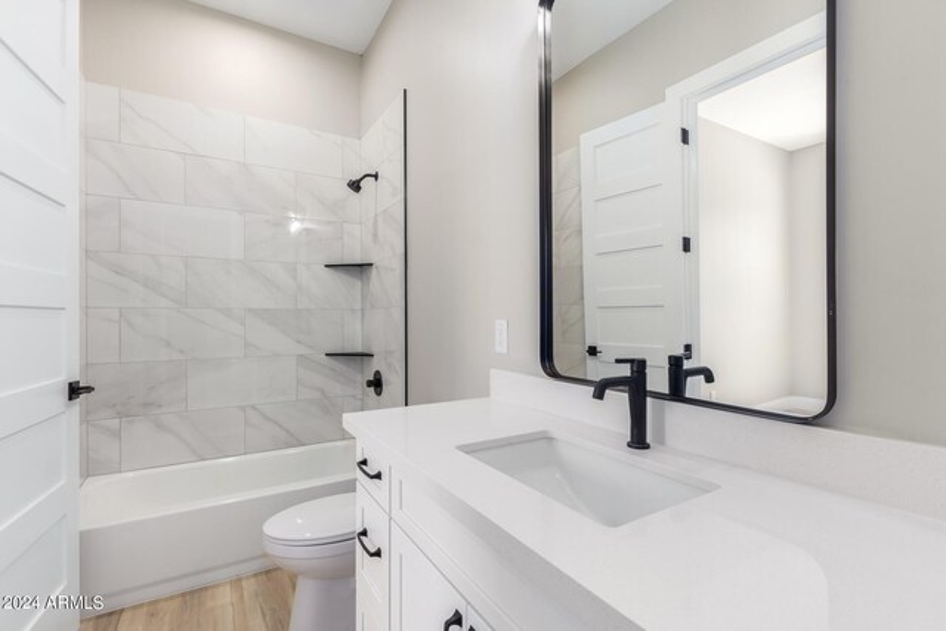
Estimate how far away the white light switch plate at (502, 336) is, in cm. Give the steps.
Opposite edges: (501, 319), (501, 354)
Actual span ≈ 11.9 cm
Apparent span = 354 - 319 = 35 px
Focal length ≈ 440 px
Depth = focal length · actual span / apparent span = 440 · 11.9 / 35 = 149.6 cm
